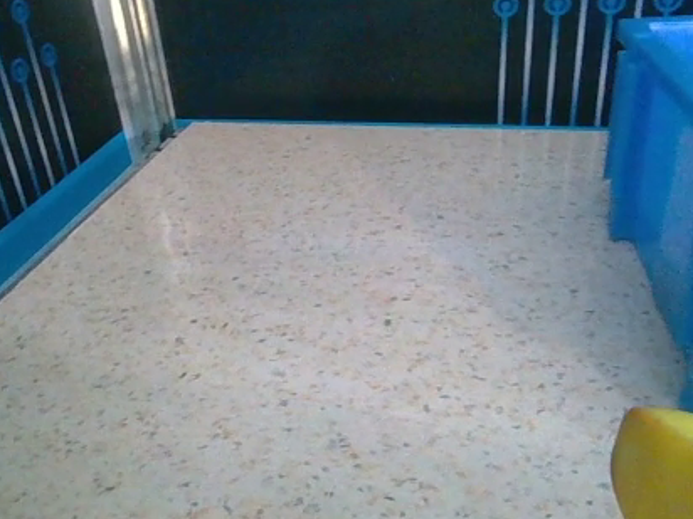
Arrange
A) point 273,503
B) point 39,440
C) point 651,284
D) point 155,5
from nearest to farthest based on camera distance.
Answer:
point 273,503 < point 39,440 < point 651,284 < point 155,5

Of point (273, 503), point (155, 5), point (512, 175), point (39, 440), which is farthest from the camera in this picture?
point (155, 5)

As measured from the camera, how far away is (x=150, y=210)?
441 mm

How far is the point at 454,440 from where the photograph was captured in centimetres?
26.9

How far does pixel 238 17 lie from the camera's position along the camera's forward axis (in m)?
0.547

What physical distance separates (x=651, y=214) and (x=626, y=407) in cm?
10.0

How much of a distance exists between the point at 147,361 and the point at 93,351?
0.103 feet

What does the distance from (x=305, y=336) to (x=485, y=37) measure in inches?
12.35

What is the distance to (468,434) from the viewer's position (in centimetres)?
27.1

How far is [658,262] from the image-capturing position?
0.324m

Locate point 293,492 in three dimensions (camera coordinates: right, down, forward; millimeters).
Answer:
(-20, 87, 251)

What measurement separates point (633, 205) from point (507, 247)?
6.7 centimetres

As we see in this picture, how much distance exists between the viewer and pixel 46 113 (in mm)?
485

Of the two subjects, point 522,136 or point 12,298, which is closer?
point 12,298

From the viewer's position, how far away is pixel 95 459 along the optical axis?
10.48 inches

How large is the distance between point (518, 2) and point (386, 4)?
10.1 centimetres

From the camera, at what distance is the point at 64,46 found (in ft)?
1.623

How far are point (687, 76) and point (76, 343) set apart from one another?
305mm

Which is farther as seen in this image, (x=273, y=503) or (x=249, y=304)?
(x=249, y=304)

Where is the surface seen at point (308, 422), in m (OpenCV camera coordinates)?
(-0.016, 0.068, 0.279)

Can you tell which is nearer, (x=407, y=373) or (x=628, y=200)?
(x=407, y=373)

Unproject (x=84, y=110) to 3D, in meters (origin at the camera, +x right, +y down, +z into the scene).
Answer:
(-0.223, -0.127, 0.531)

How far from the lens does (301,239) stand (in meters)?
0.398
